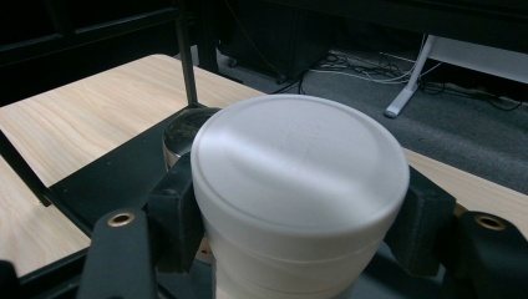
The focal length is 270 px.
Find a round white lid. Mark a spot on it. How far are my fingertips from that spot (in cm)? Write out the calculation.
Where the fingertips would meet: at (285, 165), depth ≈ 11.2 cm
Round white lid: at (301, 167), depth ≈ 6.8 cm
Ahead = object depth - fingertip depth = 6.8 - 11.2 = -4.4 cm
Right of the fingertips ≈ 0.1 cm
Down from the fingertips ≈ -0.2 cm
Straight-line distance = sqrt(ahead^2 + right^2 + down^2) = sqrt((-4.4)^2 + 0.1^2 + (-0.2)^2) = 4.4 cm
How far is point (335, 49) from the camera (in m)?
2.200
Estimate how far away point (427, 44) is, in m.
1.737
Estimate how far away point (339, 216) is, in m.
0.058
